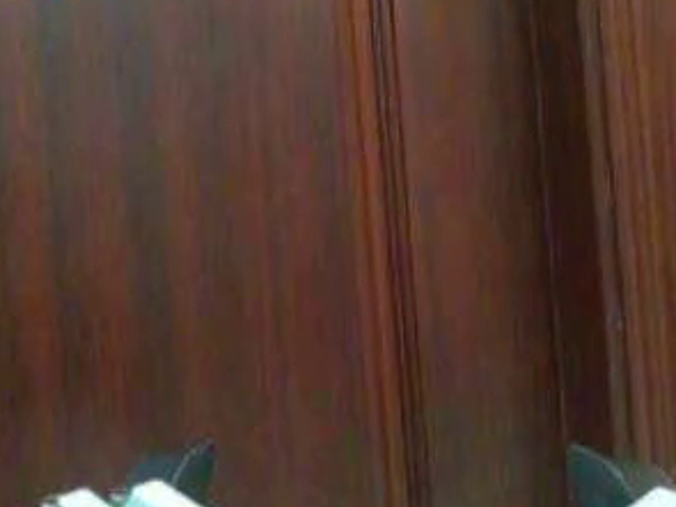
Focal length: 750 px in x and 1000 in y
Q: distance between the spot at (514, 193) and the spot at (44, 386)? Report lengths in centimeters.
39.0 centimeters.
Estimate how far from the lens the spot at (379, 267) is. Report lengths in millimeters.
604 millimeters.
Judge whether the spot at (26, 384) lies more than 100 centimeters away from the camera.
No.
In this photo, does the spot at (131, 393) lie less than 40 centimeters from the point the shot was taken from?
No.
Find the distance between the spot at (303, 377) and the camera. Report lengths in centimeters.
60.2 centimeters.
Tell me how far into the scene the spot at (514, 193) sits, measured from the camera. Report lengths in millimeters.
606 millimeters.
